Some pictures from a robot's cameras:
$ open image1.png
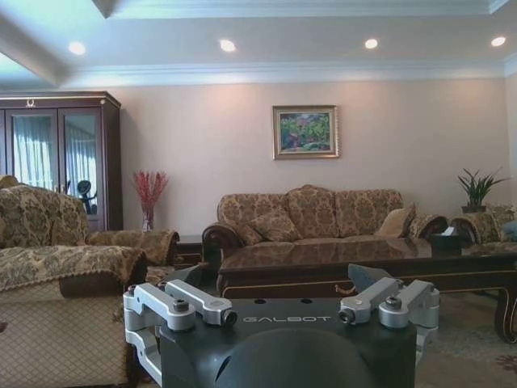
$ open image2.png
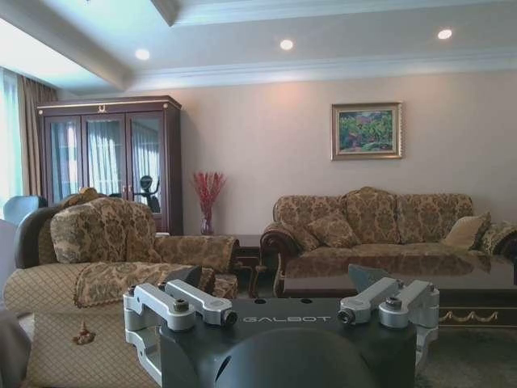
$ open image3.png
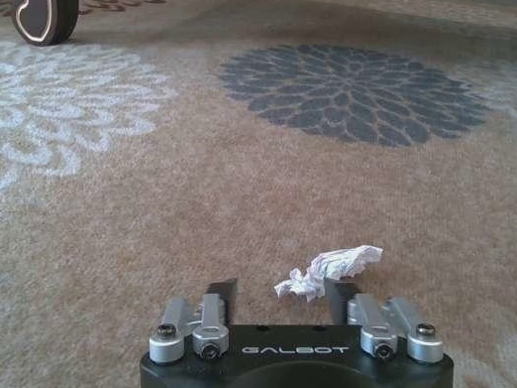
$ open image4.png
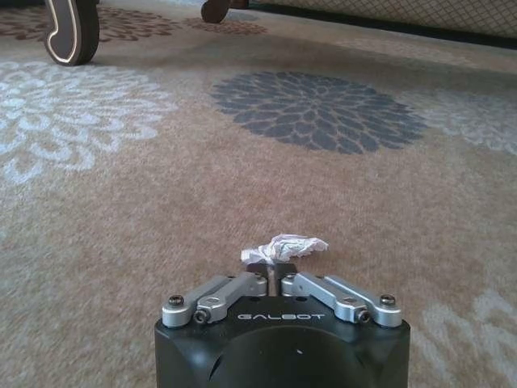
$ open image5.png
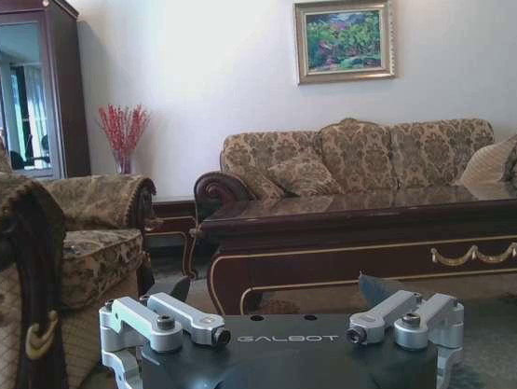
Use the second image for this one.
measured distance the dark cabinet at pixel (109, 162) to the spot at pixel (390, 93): 3.25 meters
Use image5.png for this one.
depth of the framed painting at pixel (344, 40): 2.99 meters
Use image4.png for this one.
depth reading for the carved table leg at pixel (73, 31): 0.57 meters
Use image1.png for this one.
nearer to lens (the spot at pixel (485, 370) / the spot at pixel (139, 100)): the spot at pixel (485, 370)
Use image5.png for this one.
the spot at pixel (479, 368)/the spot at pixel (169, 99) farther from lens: the spot at pixel (169, 99)
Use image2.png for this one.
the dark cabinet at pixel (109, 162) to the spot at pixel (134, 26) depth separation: 0.72 meters
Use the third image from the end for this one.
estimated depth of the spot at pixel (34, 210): 0.30 meters
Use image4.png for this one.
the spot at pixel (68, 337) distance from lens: 0.20 meters
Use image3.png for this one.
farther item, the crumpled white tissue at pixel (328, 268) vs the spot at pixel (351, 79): the spot at pixel (351, 79)
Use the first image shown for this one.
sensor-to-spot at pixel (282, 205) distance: 3.46 meters
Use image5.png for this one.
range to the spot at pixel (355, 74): 3.00 meters
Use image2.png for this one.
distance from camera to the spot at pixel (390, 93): 3.59 meters
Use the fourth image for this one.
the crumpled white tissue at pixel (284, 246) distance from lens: 0.25 meters
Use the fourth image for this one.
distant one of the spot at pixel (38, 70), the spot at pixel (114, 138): the spot at pixel (38, 70)
